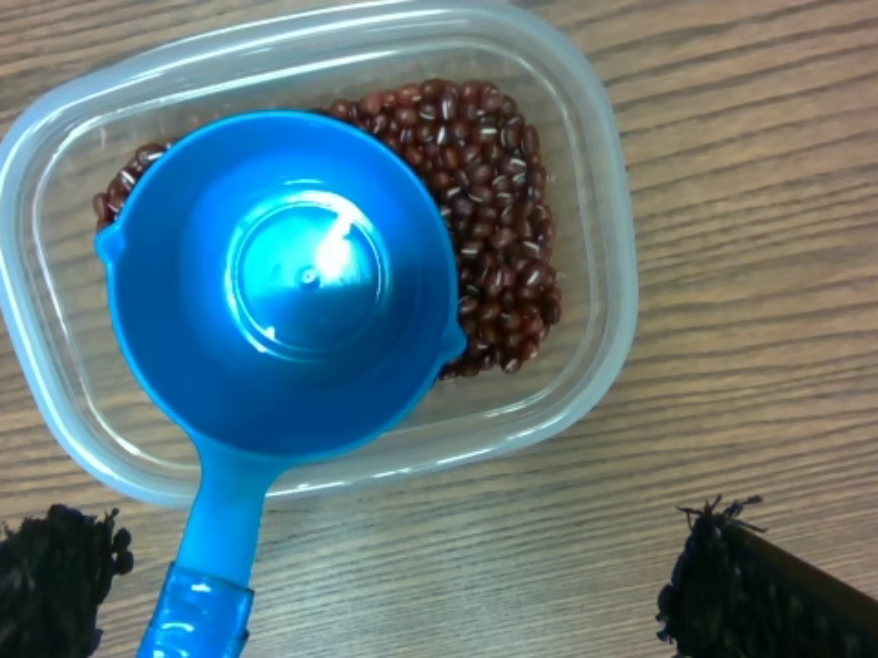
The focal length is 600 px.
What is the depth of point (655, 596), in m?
0.25
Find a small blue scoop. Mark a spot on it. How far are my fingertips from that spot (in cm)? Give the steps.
Where the fingertips would meet: at (398, 543), depth ~ 9.5 cm
Small blue scoop: at (277, 253), depth ~ 18.1 cm
Forward = object depth - fingertip depth = 18.1 - 9.5 = 8.6 cm
Right of the fingertips ~ -3.7 cm
Down from the fingertips ~ -5.7 cm
Total distance = sqrt(forward**2 + right**2 + down**2) = sqrt(8.6**2 + (-3.7)**2 + (-5.7)**2) = 11.0 cm
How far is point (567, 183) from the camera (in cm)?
18.5
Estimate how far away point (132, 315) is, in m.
0.15
